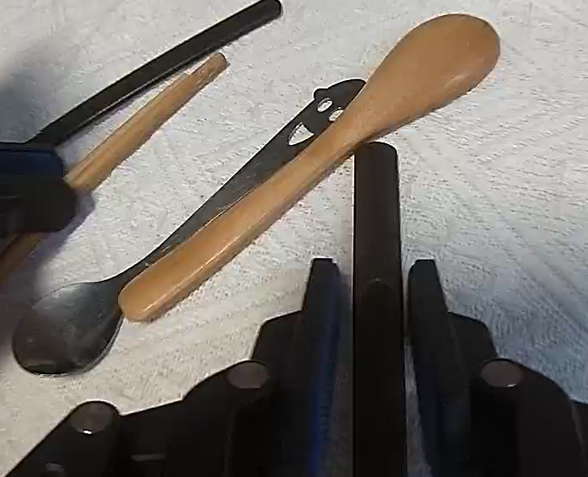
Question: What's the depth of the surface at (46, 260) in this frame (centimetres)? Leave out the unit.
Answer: 16.1

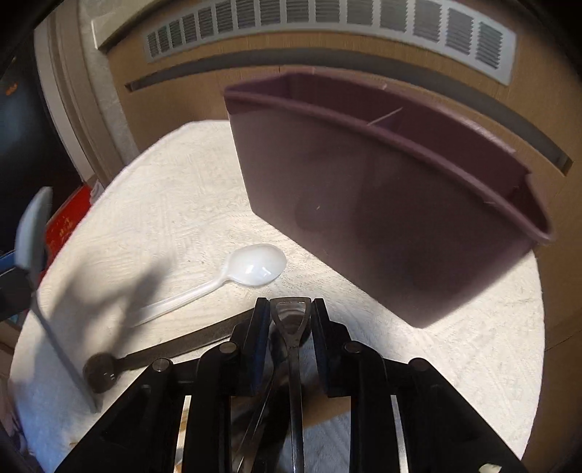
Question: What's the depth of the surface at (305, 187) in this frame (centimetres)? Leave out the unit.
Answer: 10.5

